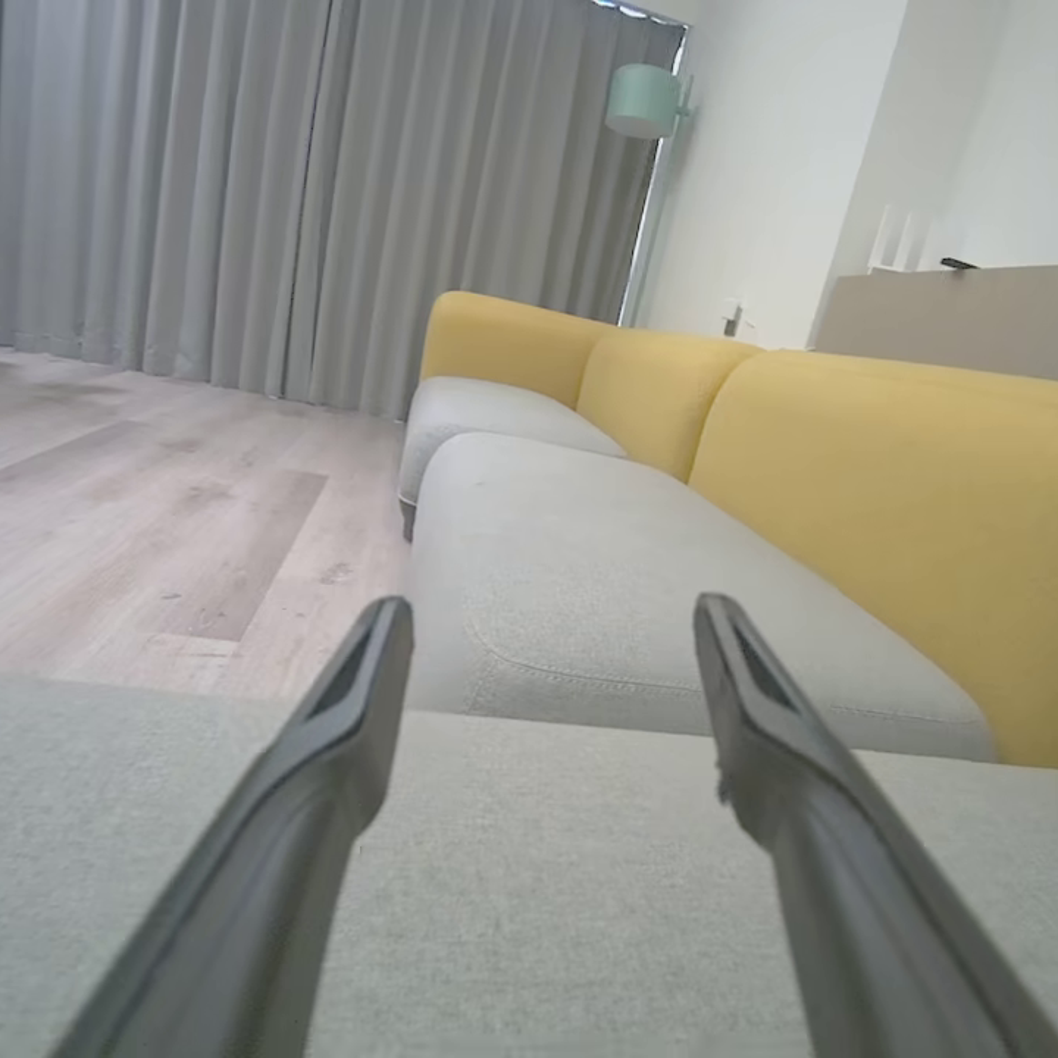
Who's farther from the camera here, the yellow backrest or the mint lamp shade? the mint lamp shade
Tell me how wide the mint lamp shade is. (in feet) 1.0 feet
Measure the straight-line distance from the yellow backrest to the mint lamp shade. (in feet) 8.9 feet
